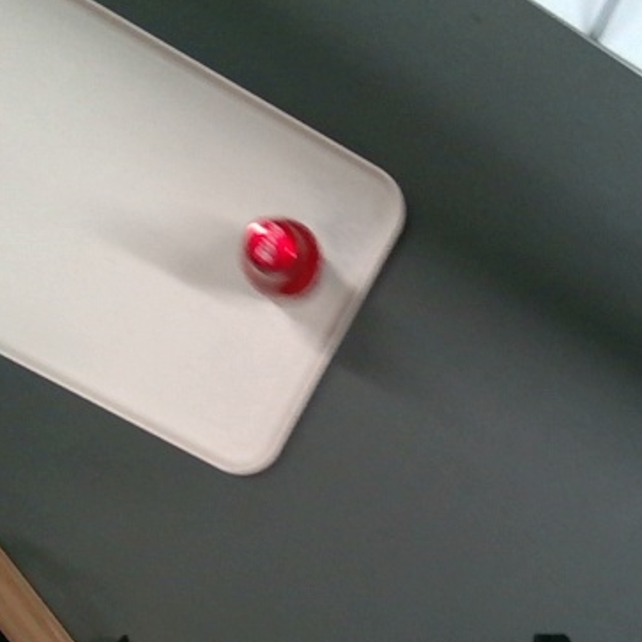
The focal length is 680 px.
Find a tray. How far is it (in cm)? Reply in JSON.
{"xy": [57, 200], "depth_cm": 52.0}
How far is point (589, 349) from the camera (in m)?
0.567
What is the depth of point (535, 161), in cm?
54.5
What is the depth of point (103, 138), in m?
0.518
